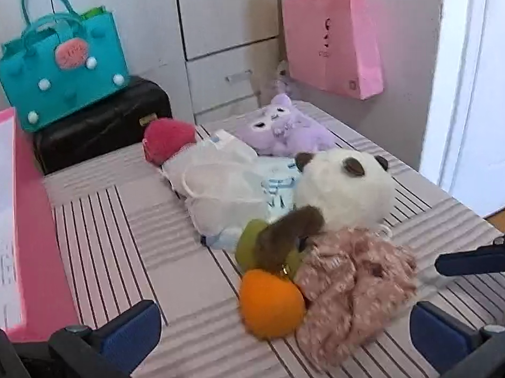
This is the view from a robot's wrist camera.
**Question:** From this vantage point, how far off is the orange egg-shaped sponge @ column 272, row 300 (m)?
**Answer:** Maybe 0.243 m.

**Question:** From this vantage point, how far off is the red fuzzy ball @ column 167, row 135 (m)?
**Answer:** Maybe 0.413 m.

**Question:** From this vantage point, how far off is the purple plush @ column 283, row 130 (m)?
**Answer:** Maybe 0.404 m.

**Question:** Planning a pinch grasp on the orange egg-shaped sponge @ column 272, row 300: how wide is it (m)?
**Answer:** Just about 0.041 m.

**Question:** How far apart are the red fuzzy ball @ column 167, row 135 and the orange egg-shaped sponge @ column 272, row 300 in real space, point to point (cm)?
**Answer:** I get 24.7 cm.

